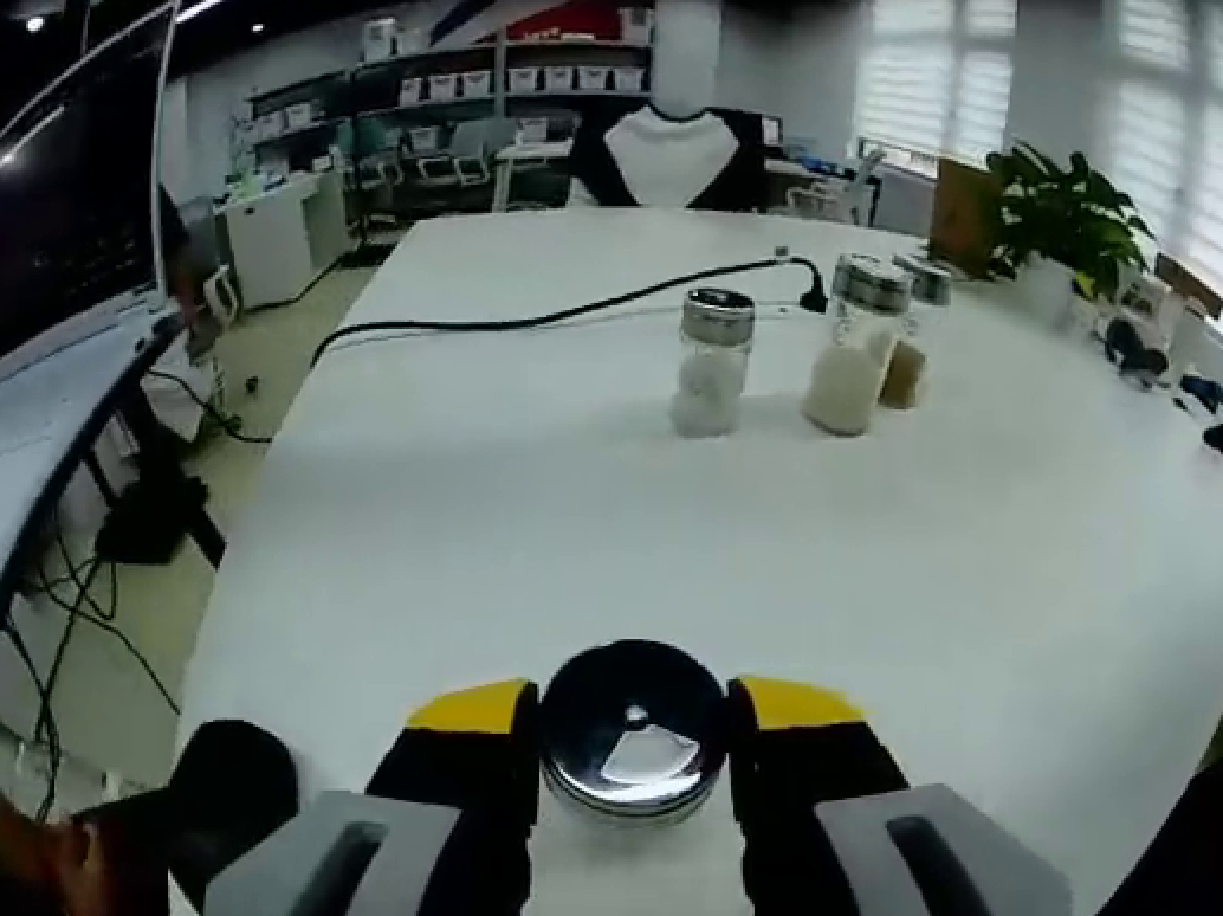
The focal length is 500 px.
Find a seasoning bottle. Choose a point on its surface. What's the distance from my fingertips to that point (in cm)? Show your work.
Where the fingertips would meet: pixel (628, 656), depth: about 12.4 cm
Seasoning bottle: pixel (713, 315), depth: about 27.9 cm
Forward = object depth - fingertip depth = 27.9 - 12.4 = 15.5 cm
Right of the fingertips: about 4.6 cm
Down from the fingertips: about -13.7 cm
Straight-line distance = sqrt(forward^2 + right^2 + down^2) = sqrt(15.5^2 + 4.6^2 + (-13.7)^2) = 21.2 cm
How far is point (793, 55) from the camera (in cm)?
347.4
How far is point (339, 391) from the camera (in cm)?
35.3
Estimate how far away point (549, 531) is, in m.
0.257
